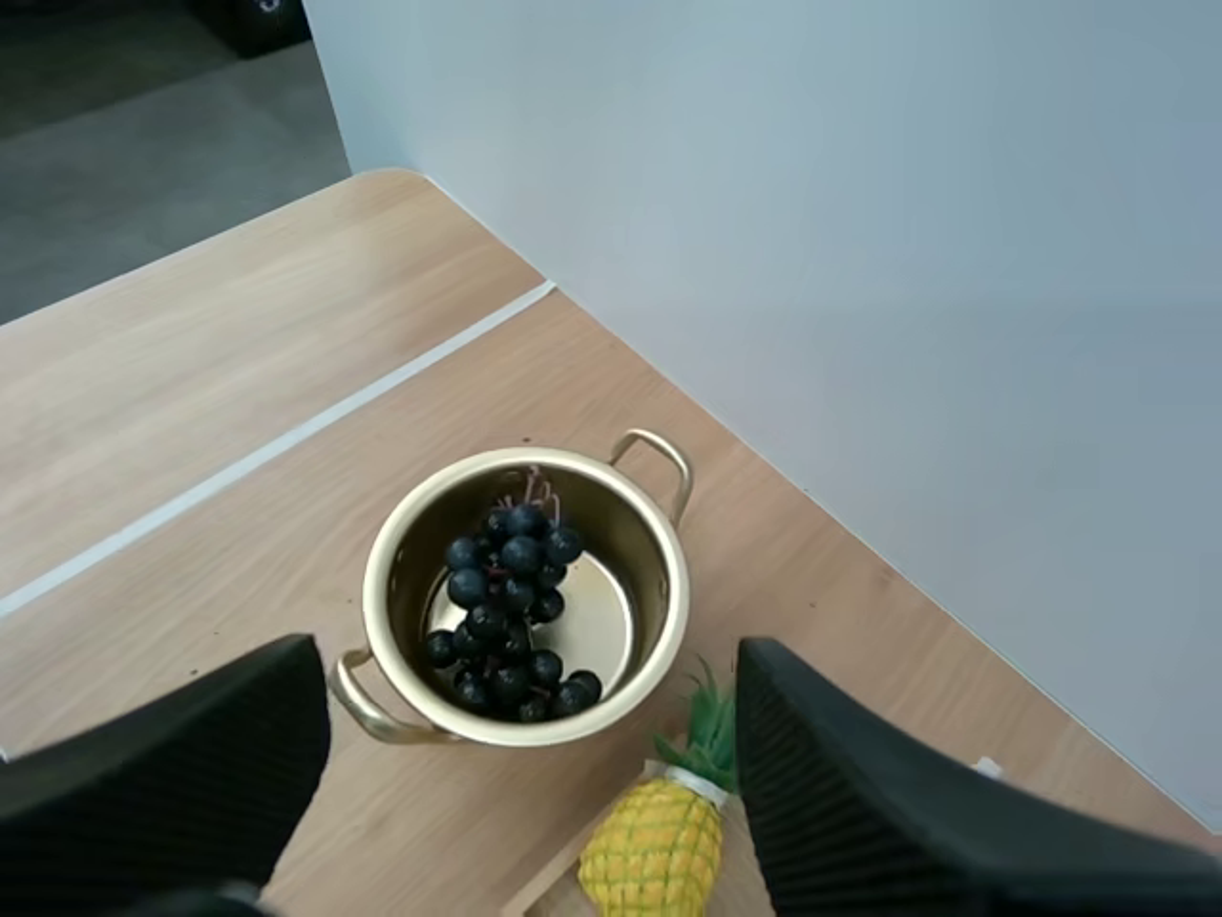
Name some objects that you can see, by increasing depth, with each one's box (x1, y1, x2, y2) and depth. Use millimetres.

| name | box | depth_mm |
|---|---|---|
| yellow toy pineapple | [579, 659, 735, 917] | 318 |
| wooden board | [0, 294, 1209, 917] | 377 |
| gold metal pot | [328, 430, 693, 747] | 440 |
| wooden board | [0, 170, 542, 596] | 507 |

